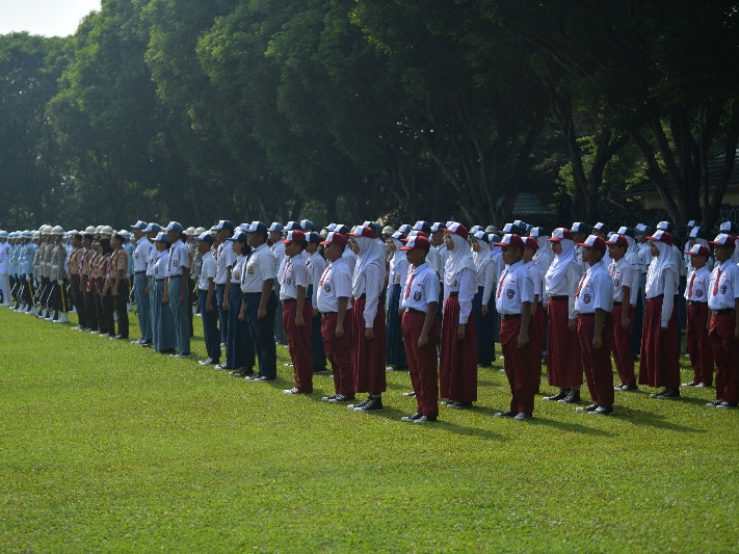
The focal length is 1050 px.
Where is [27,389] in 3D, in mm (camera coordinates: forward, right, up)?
(14049, -4606, -1512)

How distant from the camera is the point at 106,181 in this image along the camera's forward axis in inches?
2444

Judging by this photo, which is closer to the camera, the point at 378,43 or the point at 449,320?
the point at 449,320

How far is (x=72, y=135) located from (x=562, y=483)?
5455 centimetres

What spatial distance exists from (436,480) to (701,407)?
17.1 ft

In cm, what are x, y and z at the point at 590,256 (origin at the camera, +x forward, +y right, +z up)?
(1200, 253, 24)

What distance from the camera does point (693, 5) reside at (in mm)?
19285

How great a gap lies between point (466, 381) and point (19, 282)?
67.4ft

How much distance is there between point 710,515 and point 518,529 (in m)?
1.46

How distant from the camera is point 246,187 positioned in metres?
47.6

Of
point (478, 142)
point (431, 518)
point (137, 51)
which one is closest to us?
point (431, 518)

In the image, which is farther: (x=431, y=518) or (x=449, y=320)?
(x=449, y=320)

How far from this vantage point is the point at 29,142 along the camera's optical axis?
71.3 metres

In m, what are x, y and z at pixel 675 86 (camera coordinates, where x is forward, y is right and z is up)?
(19.77, 5.74, 3.58)

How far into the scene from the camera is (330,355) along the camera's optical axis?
1311 cm

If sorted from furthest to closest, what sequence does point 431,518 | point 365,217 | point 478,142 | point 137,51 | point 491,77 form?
1. point 137,51
2. point 365,217
3. point 478,142
4. point 491,77
5. point 431,518

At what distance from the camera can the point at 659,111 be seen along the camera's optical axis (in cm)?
2196

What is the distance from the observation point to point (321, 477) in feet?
28.7

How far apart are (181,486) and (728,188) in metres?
28.6

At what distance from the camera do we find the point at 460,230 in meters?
12.9

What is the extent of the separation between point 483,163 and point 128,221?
36803mm

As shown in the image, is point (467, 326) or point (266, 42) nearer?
point (467, 326)

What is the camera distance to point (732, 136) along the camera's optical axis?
23.1m
